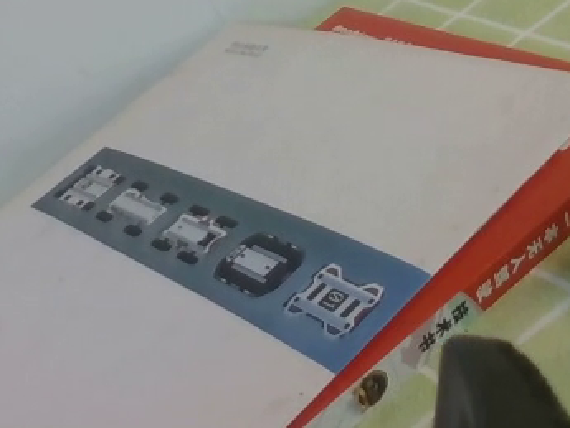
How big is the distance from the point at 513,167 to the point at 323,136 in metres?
0.080

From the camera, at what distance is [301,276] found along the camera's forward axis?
0.324 meters

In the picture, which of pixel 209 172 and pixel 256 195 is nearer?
pixel 256 195

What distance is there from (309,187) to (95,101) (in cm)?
16.2

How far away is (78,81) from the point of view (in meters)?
0.469

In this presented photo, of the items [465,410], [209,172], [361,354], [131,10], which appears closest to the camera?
[465,410]

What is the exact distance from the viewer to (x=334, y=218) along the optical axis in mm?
341

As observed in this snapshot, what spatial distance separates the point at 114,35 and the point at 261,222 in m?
0.161

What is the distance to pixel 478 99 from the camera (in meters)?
0.367

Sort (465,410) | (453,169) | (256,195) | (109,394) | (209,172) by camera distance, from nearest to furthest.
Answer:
(465,410), (109,394), (453,169), (256,195), (209,172)

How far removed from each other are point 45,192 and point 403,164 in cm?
16.9

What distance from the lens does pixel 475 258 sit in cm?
31.0

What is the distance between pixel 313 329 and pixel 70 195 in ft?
0.534

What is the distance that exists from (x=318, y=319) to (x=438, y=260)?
0.041 meters

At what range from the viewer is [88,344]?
339mm

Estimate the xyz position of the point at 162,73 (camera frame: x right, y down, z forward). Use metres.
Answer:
(-0.061, -0.070, 0.493)

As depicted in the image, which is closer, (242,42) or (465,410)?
(465,410)

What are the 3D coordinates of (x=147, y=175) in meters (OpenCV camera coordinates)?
(-0.057, -0.016, 0.412)

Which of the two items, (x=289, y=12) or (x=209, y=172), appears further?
(x=289, y=12)

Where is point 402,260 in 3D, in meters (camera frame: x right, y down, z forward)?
(0.036, 0.014, 0.315)

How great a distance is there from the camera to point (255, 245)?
1.136 ft

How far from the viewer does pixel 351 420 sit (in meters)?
0.290

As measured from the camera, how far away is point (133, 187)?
1.339ft
